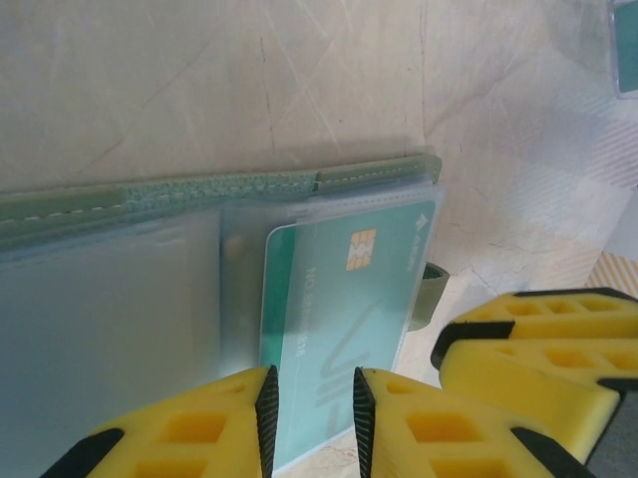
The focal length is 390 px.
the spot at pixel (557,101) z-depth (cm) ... 18.8
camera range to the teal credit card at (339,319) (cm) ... 10.8
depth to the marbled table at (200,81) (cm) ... 7.1
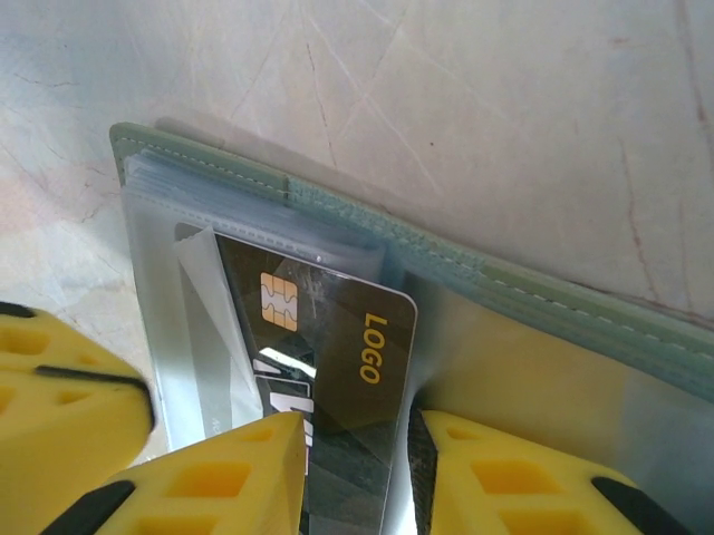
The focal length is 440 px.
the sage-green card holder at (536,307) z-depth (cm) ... 7.1
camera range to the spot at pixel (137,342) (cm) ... 17.2
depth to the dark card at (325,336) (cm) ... 8.3
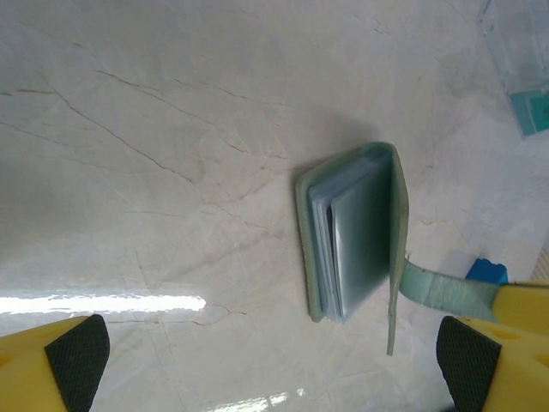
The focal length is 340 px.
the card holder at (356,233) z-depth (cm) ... 19.5
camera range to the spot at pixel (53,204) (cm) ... 11.8
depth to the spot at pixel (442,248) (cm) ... 32.9
